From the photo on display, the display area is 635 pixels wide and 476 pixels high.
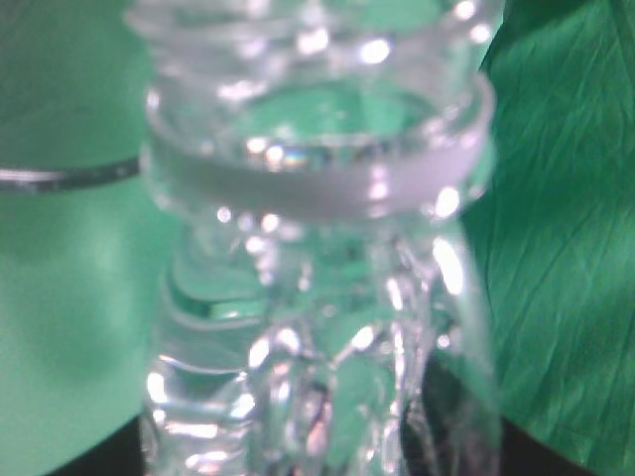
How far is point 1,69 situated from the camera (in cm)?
17.1

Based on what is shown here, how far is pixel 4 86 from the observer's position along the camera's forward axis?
0.567 ft

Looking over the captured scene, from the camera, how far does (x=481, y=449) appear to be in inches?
2.76

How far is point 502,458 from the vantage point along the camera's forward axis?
71 mm

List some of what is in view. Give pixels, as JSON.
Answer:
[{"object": "bottle", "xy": [317, 178]}]
